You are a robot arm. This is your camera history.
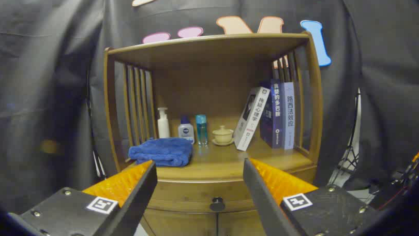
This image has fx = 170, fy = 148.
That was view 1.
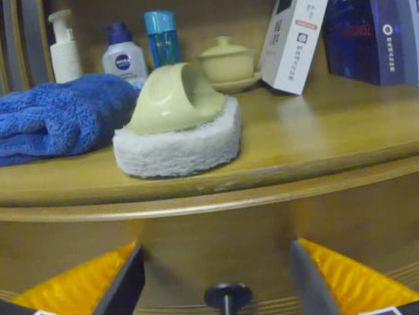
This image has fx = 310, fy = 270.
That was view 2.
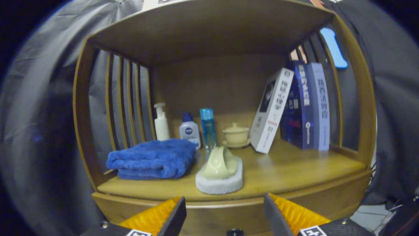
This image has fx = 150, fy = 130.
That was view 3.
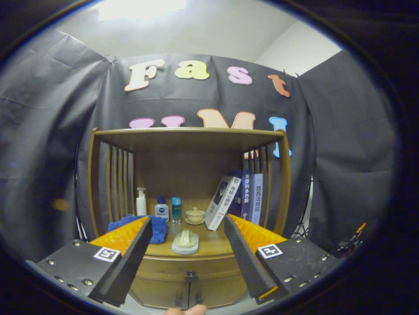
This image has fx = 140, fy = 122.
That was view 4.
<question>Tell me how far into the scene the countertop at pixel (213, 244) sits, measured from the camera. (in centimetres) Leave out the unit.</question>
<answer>37.0</answer>
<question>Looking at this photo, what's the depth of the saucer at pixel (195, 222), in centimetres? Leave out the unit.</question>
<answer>53.4</answer>
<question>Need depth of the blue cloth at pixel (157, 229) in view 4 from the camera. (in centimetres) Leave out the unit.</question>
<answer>37.5</answer>
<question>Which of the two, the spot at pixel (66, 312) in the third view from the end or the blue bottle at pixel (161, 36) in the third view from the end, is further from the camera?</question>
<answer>blue bottle at pixel (161, 36) in the third view from the end</answer>
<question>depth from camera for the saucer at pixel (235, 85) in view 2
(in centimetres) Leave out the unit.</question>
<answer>37.2</answer>
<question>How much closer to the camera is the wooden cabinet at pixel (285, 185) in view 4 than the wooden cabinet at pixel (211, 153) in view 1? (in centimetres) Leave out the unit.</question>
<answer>21.5</answer>
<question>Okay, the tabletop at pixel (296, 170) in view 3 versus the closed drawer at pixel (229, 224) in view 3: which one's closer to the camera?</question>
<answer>closed drawer</answer>
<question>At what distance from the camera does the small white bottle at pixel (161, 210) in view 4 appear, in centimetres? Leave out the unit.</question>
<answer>55.5</answer>
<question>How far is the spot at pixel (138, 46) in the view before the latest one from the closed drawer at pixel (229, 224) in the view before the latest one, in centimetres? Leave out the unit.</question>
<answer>50.9</answer>
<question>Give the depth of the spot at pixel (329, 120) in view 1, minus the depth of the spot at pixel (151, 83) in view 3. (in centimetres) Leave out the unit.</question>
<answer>21.8</answer>
